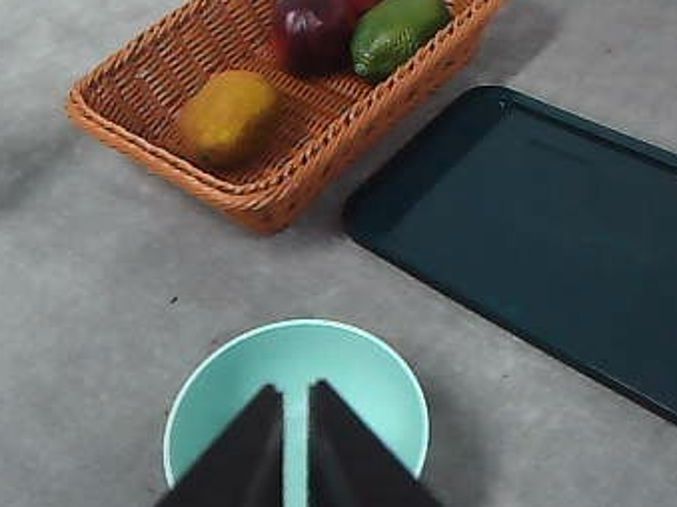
[request] Range to the bowl at 386,410 (cm)?
[reply] 44.0
[request] From the camera, how far is the wicker basket at 160,112 (cm)?
[reply] 62.6
[request] Distance between the wicker basket at 160,112 and the orange-brown fruit at 230,116 please
Give it in cm.
[reply] 9.9
[request] Can you measure the flat dark rectangular plate at 626,262 to the bowl at 386,410 (cm)?
[reply] 16.8
[request] Of the orange-brown fruit at 230,116 and pixel 378,354, which has the smaller depth?
[reply] pixel 378,354
[request] Camera-to-pixel 20,70 range (cm)?
[reply] 70.6
[request] What depth does the camera see the flat dark rectangular plate at 626,262 at (cm)?
[reply] 50.9
